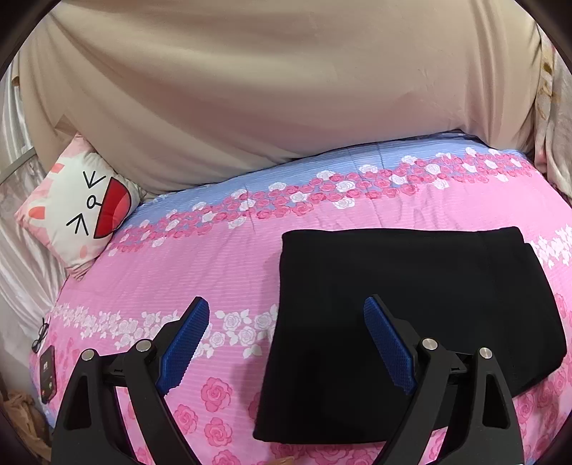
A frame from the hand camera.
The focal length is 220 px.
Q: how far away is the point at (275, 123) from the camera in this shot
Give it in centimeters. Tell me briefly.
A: The depth of the point at (275, 123) is 38.6 centimeters.
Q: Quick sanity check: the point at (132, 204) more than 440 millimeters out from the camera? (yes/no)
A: Yes
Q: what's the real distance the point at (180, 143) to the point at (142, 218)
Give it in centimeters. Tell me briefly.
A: distance from the point at (180, 143) to the point at (142, 218) is roughly 26.6 centimeters
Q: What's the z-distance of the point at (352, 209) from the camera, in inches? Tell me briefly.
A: From the viewpoint of this photo, the point at (352, 209) is 13.3 inches away.
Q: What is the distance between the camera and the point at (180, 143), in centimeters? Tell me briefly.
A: The range from the camera to the point at (180, 143) is 43.9 centimeters.
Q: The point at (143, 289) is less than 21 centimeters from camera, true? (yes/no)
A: No
